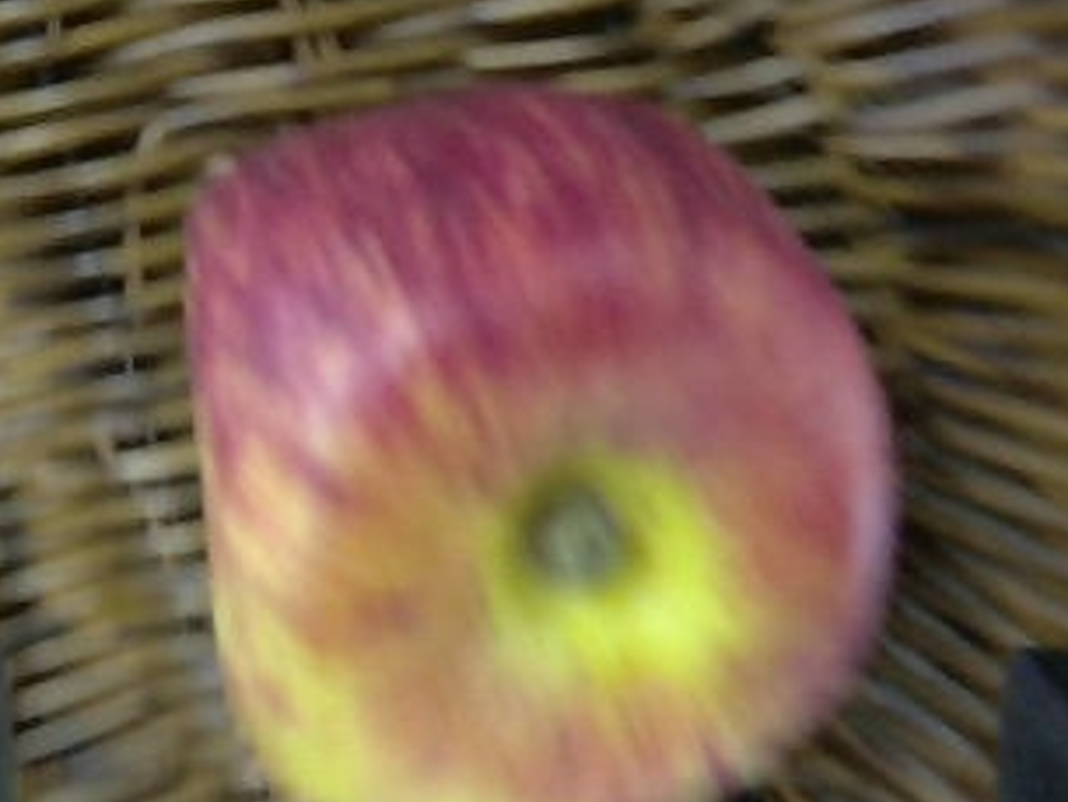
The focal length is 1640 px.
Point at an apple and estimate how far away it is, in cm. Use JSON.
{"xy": [541, 408], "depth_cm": 13.5}
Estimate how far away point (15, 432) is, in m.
0.203
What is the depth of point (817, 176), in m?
0.194
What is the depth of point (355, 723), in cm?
13.9
